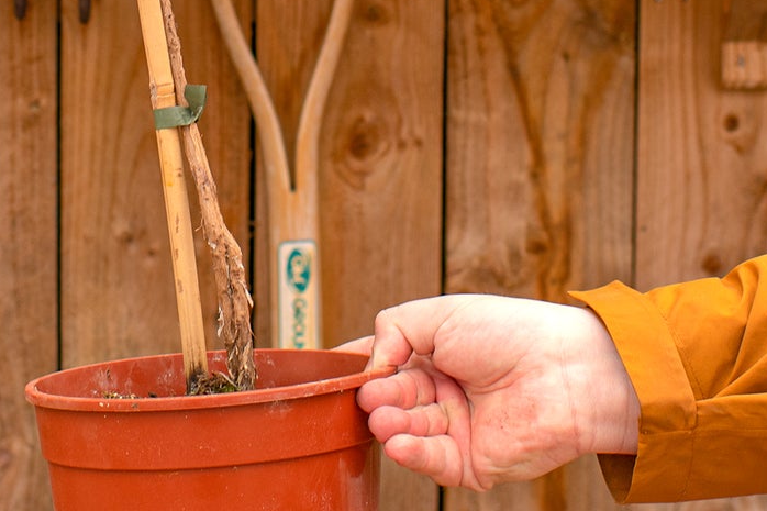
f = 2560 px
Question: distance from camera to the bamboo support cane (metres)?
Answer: 1.38 m or so.

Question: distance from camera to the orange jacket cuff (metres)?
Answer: 1.34 m or so.

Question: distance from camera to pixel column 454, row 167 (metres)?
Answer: 2.05 m or so.

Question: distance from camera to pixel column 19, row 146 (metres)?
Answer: 2.04 m or so.

